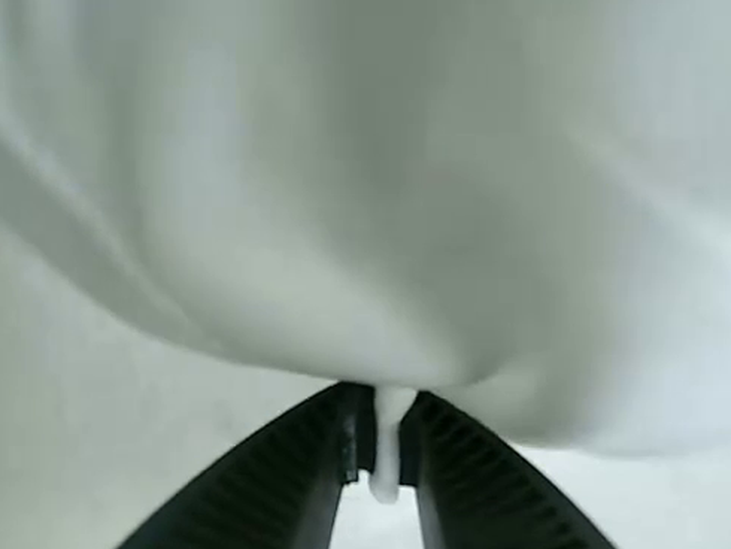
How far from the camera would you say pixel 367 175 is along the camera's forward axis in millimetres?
126

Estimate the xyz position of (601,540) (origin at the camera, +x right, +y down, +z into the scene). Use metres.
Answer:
(0.031, 0.035, 0.086)

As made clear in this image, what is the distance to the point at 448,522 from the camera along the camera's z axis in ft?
0.302

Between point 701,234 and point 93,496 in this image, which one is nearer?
point 701,234

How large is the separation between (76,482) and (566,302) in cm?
11.0

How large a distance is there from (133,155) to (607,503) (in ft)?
0.390

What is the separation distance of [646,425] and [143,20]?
11.9 centimetres

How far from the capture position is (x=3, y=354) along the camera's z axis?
0.455 ft

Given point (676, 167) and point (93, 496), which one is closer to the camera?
point (676, 167)

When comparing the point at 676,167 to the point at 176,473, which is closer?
the point at 676,167

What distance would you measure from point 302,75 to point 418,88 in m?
0.020

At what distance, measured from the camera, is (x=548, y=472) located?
0.139 metres

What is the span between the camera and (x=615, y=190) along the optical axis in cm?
12.0

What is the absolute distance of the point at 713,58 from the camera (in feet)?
0.369

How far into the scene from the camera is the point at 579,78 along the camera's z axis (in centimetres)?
11.5

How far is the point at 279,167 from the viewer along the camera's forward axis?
0.414ft

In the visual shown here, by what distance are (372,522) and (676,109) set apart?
104 mm

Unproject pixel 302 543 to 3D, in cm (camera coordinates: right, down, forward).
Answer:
(-0.9, 3.7, 9.3)

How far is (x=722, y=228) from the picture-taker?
12.0 cm

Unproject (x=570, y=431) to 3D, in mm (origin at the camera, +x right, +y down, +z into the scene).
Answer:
(42, 32, 133)

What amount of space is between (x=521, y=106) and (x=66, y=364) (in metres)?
0.101
